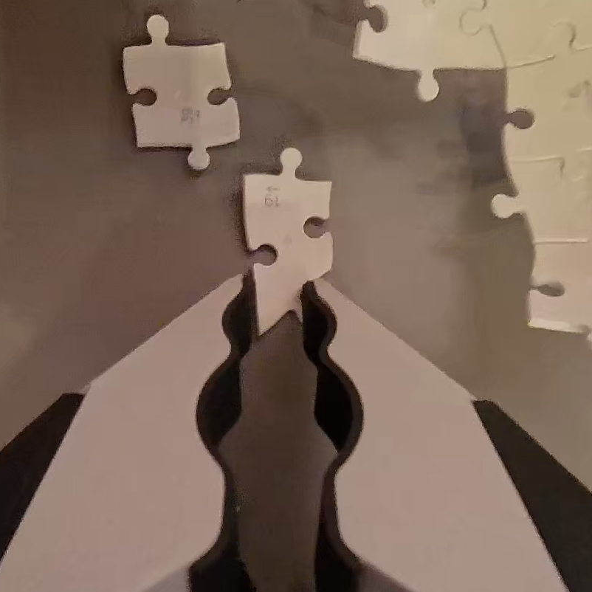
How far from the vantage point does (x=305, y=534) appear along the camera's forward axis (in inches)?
5.65

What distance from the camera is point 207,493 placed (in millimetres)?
76

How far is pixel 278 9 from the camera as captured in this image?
169 mm

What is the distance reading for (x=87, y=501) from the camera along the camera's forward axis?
74 millimetres

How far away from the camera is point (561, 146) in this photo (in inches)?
5.77

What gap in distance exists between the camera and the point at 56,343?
0.146 meters

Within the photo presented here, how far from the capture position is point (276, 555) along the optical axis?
14.2 cm
